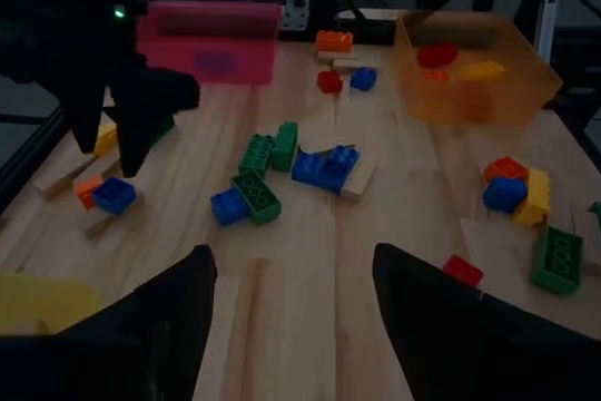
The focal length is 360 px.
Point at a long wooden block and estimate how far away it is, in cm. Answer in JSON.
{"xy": [53, 182], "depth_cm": 43.4}
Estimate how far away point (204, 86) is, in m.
0.603
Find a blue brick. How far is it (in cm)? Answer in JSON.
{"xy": [505, 191], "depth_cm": 39.6}
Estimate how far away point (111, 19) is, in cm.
27.4
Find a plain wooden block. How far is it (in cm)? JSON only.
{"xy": [357, 182], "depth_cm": 42.5}
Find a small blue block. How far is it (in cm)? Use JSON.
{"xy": [115, 194], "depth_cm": 38.9}
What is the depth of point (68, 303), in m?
0.301
